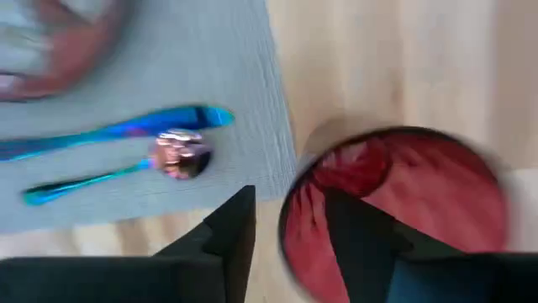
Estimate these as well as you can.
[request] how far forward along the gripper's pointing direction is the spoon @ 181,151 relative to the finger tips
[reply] Around 12.2 cm.
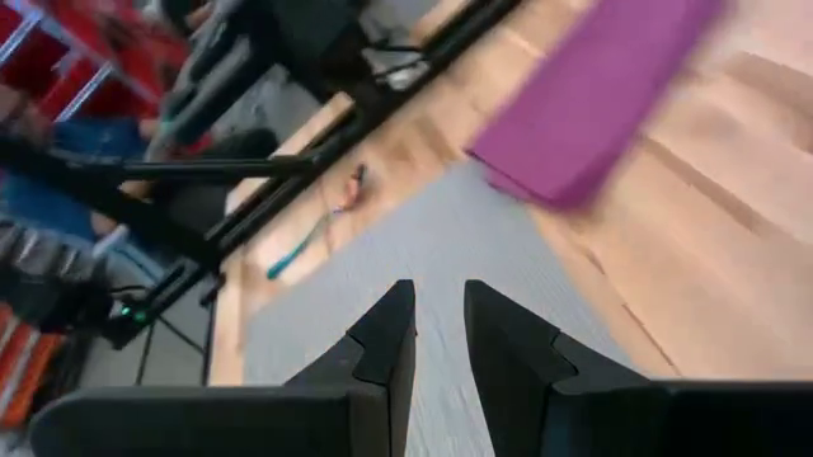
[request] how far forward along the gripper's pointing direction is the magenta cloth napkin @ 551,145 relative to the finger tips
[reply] Around 27.5 cm.
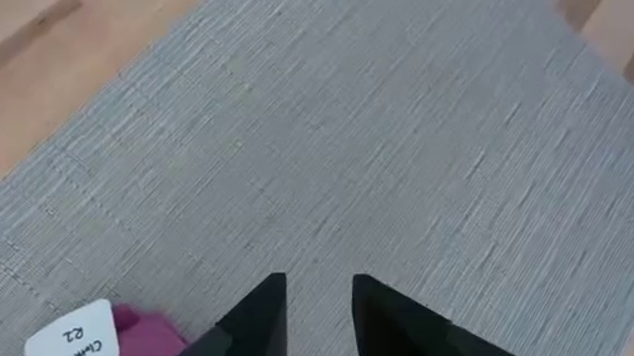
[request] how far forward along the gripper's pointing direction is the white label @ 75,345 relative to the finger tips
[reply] Around 7.9 cm.
